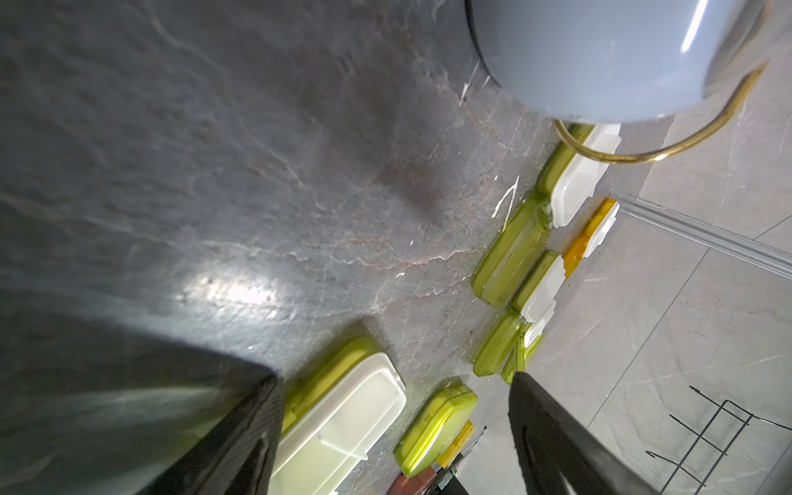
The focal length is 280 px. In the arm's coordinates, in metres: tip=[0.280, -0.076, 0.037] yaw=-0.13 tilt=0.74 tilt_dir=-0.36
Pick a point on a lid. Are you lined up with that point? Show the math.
Lid: pixel (543, 284)
Spot straight below the gripper: (368, 360)
Offset right in the picture: about 0.201 m
Offset up in the picture: about -0.095 m (as if seen from straight overhead; perspective puts the point's pixel above the landing spot)
Picture right, in the arm's axes = (cos(yaw), sin(yaw)) = (cos(-0.13), sin(-0.13)) = (0.992, -0.130)
Picture up, in the arm's axes = (-sin(yaw), cos(yaw)) = (0.130, 0.992)
Move = offset right * picture right + offset up * picture up = 0.201 * (0.992, -0.130) + (-0.095) * (0.130, 0.992) = (0.187, -0.120) m
Goal = tip + move = (0.280, -0.076) + (0.187, -0.120) = (0.467, -0.196) m
Length of the move = sqrt(0.187^2 + (-0.120)^2) = 0.222 m
Lined up (within 0.02 m)? 0.222 >= 0.02, so no
